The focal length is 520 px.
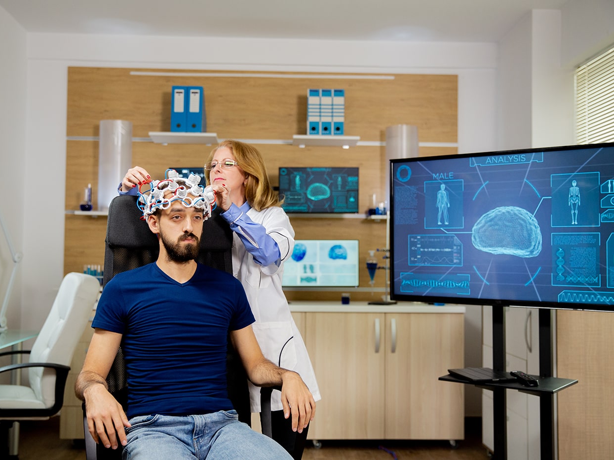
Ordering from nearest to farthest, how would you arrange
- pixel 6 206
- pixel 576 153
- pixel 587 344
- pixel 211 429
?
pixel 211 429 → pixel 576 153 → pixel 587 344 → pixel 6 206

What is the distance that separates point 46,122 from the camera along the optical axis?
384 cm

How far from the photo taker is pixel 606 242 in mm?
1961

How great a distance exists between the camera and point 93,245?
3789 mm

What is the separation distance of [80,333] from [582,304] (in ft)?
7.44

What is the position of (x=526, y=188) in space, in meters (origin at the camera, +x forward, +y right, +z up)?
(2.12, 0.89, 0.17)

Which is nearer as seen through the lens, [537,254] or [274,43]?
[537,254]

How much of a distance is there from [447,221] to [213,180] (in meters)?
1.05

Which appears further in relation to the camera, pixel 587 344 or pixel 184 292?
pixel 587 344

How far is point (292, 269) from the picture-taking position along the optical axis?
12.1ft

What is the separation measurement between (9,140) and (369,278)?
9.02 feet

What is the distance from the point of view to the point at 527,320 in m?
2.76

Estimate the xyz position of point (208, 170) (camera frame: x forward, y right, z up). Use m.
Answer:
(2.05, -0.39, 0.24)

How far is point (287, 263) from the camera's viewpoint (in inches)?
145

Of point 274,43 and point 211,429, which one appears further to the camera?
point 274,43

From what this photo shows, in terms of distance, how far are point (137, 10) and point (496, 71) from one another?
105 inches

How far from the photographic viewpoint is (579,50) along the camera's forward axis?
3267 mm

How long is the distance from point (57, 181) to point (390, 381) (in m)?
2.78

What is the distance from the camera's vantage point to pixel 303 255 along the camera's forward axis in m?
3.68

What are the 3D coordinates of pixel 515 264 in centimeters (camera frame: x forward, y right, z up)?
(213, 85, -14)

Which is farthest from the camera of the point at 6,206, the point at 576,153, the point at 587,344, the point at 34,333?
the point at 6,206

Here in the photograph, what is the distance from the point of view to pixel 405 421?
333 centimetres

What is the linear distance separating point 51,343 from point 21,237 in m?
1.61
